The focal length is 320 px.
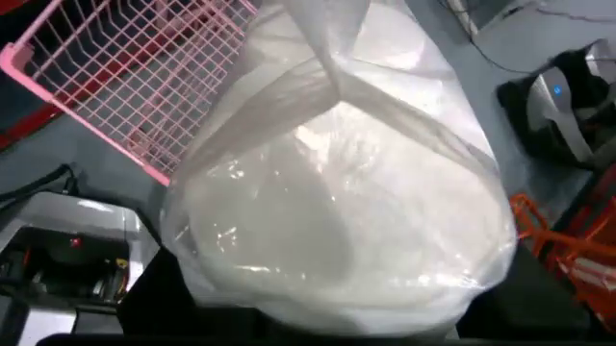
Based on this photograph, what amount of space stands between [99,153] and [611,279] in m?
1.60

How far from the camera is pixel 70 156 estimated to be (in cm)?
99.3

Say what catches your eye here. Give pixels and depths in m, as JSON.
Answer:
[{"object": "cart", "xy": [125, 86], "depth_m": 1.067}]

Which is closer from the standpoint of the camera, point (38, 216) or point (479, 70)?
point (38, 216)

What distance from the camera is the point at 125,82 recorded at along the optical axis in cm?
105.8

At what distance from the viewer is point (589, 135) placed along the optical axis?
1.43 m

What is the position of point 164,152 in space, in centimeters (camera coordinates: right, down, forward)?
(-46.2, -7.7, 106.3)

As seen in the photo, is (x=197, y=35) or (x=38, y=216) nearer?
(x=38, y=216)

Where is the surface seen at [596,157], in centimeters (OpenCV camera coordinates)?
(131.1, -8.3, 140.0)

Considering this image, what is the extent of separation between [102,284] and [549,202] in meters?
1.94

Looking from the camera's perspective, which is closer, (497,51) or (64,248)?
(64,248)

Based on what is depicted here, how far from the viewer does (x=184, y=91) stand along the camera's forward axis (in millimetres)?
1133

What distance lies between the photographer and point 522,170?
4.964 feet

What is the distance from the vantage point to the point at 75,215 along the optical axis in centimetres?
85.4

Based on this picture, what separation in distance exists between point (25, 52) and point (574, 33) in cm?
225.1

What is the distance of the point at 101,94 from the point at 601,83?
6.401 feet

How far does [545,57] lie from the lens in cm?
157.6

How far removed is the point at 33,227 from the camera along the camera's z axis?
826mm
